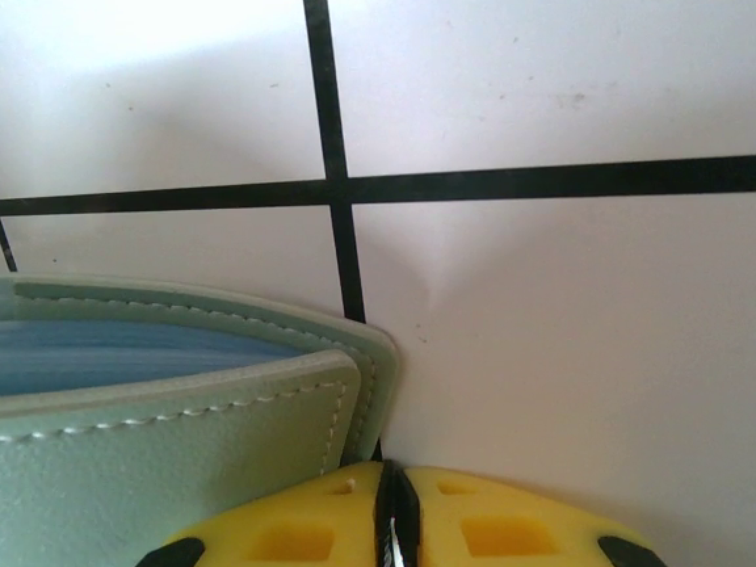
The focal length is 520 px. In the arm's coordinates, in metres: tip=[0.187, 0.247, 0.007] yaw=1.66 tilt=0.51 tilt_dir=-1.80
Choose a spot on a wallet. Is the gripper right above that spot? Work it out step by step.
Wallet: at (139, 408)
Where the gripper would land: (399, 484)
Error right in the image ≈ -0.013 m
Error up in the image ≈ 0.031 m
Image right, in the arm's axes = (cos(yaw), sin(yaw)) = (cos(1.66), sin(1.66)) = (-0.089, 0.996)
Image up, in the arm's axes = (-sin(yaw), cos(yaw)) = (-0.996, -0.089)
Move = error right · image right + error up · image up = -0.013 · (-0.089, 0.996) + 0.031 · (-0.996, -0.089) = (-0.030, -0.016) m
New position = tip + move = (0.187, 0.247) + (-0.030, -0.016) = (0.157, 0.231) m
Length of the move = √((-0.030)² + (-0.016)²) = 0.034 m
Lined up (within 0.02 m)? 0.034 ≥ 0.02, so no
